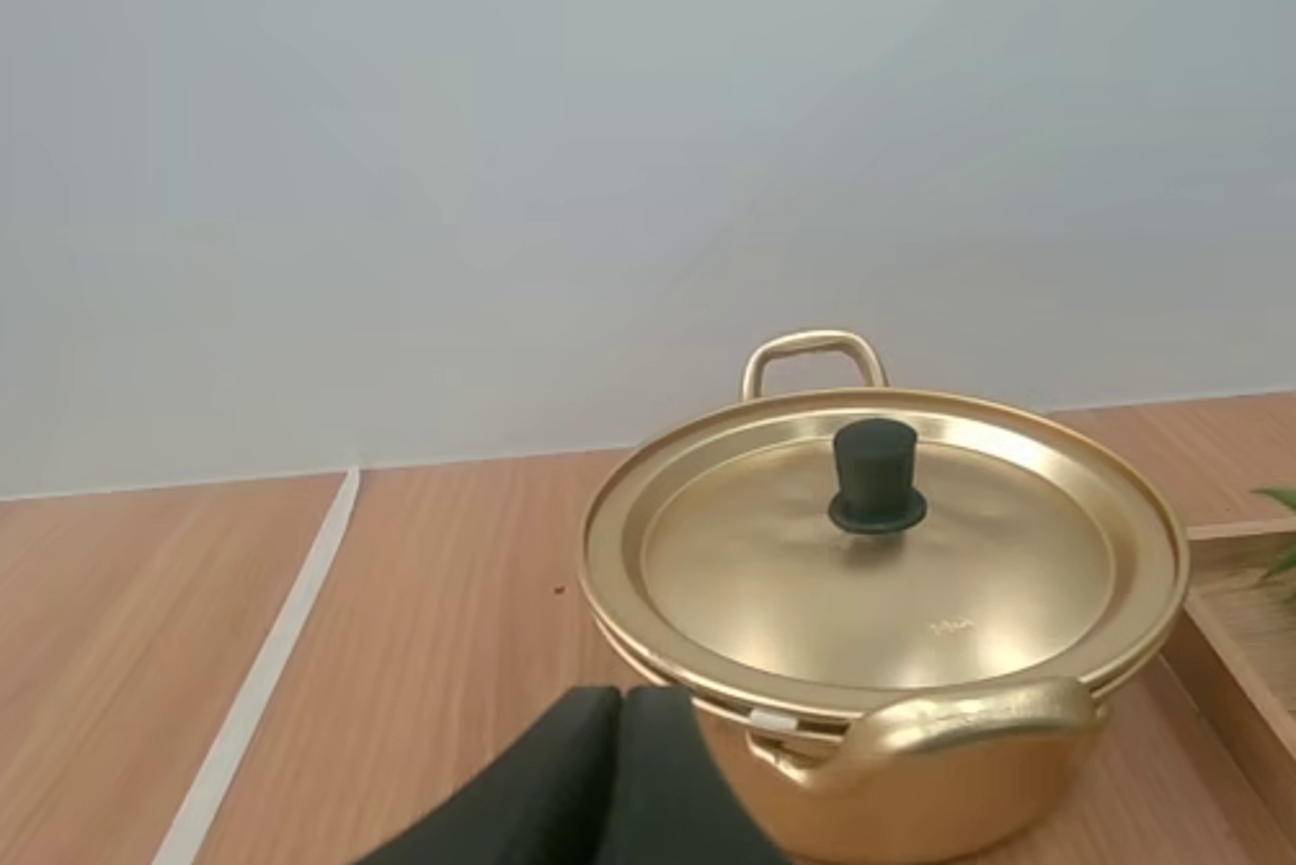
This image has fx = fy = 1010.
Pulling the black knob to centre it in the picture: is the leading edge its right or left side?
Left.
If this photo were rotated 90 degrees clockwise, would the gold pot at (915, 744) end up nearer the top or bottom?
Bottom.
